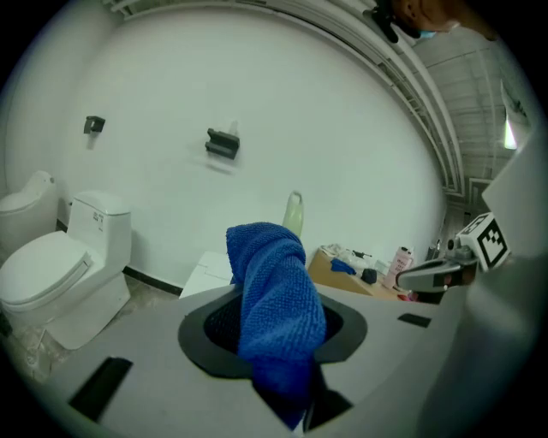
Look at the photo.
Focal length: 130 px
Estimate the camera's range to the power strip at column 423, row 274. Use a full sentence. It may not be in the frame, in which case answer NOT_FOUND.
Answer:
NOT_FOUND
What depth would a depth sensor at the camera report for the point at column 253, row 121? Use a full sentence.
Answer:
The distance between the lens and the point at column 253, row 121 is 606mm.
How far back from the lens is the point at column 358, row 227? Use a full sentence.
Answer:
The point at column 358, row 227 sits 906mm from the camera.
Please report the distance between the lens and the cloth at column 270, row 274. Use a full sentence. It may not be in the frame, in which case answer NOT_FOUND.
Answer:
The camera is separated from the cloth at column 270, row 274 by 75mm.
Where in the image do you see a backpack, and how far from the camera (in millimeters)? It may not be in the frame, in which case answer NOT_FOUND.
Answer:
NOT_FOUND
